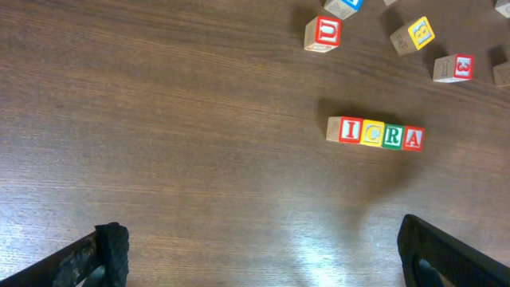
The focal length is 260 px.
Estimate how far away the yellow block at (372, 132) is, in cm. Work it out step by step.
True size ≈ 2.9 cm
Endpoints: (371, 145), (374, 121)
Apparent size = √((374 − 371)² + (145 − 121)²) = 24 px
Depth = focal length × true size ÷ apparent size = 260 × 2.9 ÷ 24 = 31.4 cm
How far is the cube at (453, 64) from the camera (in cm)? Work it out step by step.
True size ≈ 3.4 cm
Endpoints: (453, 55), (453, 81)
Apparent size = 81 − 55 = 26 px
Depth = focal length × true size ÷ apparent size = 260 × 3.4 ÷ 26 = 34.0 cm
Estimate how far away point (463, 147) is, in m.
0.383
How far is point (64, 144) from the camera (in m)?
0.268
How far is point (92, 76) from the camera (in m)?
0.267
